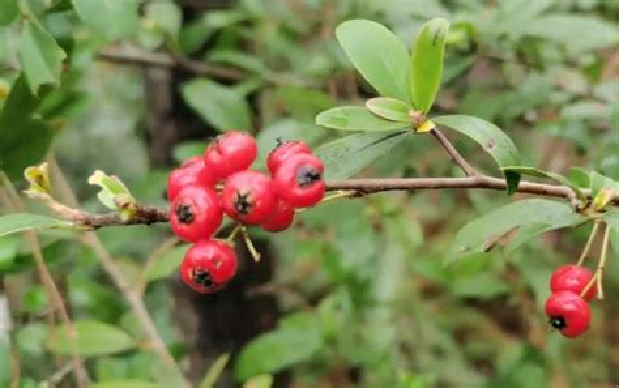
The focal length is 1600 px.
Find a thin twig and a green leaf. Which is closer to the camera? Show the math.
Thin twig: at (118, 278), depth ≈ 27.3 cm
Green leaf: at (512, 226), depth ≈ 21.7 cm
Depths: 21.7 < 27.3
Answer: green leaf
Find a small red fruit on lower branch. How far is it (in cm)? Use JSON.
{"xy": [208, 265], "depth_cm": 19.5}
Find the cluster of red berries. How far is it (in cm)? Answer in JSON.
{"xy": [237, 200], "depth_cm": 18.8}
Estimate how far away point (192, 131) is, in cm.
34.5
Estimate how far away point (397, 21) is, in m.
0.316
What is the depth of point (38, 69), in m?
0.233
